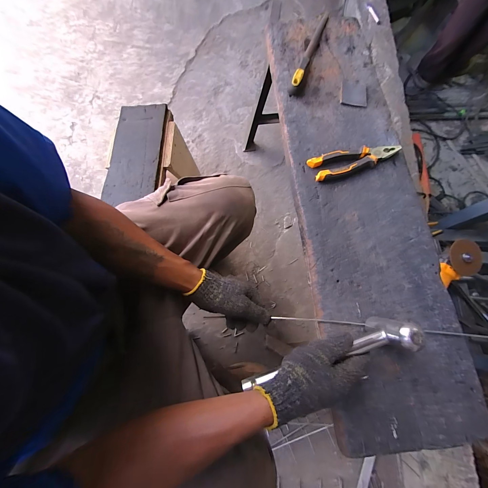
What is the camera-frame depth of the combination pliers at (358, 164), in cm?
50.1
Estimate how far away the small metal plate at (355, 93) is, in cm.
55.9
